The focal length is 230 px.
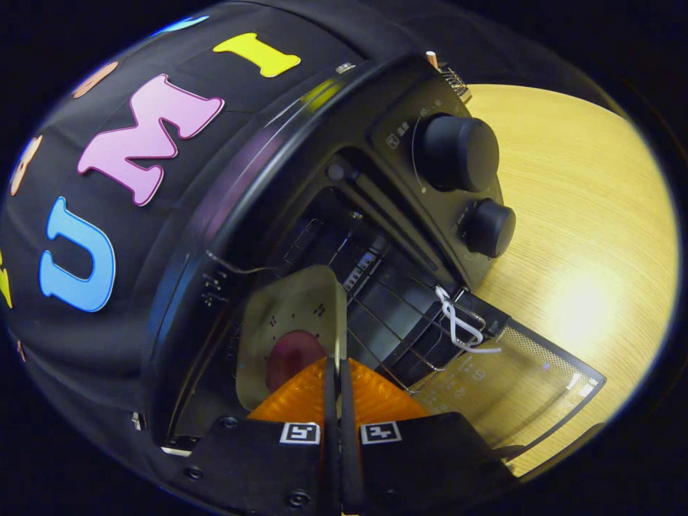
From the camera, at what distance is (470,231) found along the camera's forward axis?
12.3cm

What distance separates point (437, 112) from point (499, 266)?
0.555ft

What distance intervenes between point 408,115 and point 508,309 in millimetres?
184

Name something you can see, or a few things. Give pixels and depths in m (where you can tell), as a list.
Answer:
- light wooden table [588,214]
- black toaster oven [301,164]: 0.062 m
- pale plate [292,308]

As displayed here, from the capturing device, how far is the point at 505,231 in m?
0.116

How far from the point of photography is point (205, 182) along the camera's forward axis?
466mm

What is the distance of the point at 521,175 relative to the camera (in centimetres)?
19.8

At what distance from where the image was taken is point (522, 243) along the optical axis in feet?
0.575

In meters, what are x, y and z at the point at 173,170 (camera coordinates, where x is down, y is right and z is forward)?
(-0.244, -0.399, 0.411)

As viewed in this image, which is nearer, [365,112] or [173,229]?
[365,112]

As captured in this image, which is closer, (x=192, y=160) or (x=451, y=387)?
(x=451, y=387)

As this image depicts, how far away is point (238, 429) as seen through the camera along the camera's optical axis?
0.168ft

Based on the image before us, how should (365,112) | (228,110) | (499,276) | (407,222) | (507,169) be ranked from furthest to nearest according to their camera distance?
(228,110)
(507,169)
(499,276)
(407,222)
(365,112)

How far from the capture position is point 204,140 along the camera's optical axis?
42.7 centimetres

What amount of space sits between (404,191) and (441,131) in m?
0.033

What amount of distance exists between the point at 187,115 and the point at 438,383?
2.402 feet

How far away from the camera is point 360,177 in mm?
77

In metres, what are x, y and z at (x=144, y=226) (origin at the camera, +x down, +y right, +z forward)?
(-0.096, -0.476, 0.407)
